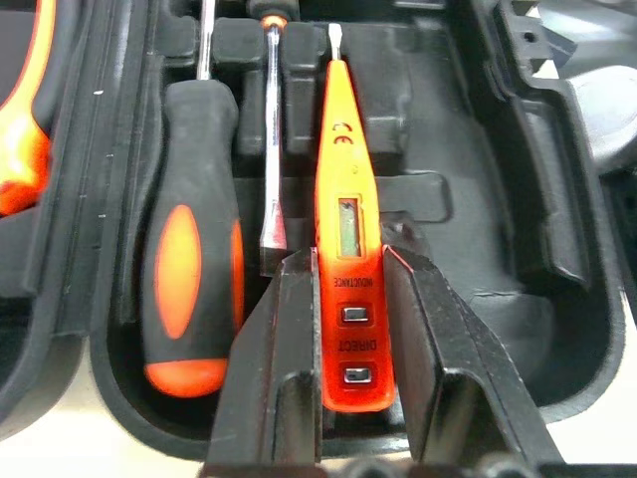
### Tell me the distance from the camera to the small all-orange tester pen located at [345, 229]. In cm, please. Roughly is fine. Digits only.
10

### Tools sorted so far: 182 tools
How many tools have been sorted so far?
So far, 182 tools have been sorted.

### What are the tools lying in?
A black molded tool case.

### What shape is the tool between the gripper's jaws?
It is long and slim, narrowing toward a thin metal tip.

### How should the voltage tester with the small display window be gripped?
Hold it gently by the sides of its body so the display window and buttons aren't pressed or scratched.

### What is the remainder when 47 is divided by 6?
The remainder is 5, because 6 times 7 is 42.

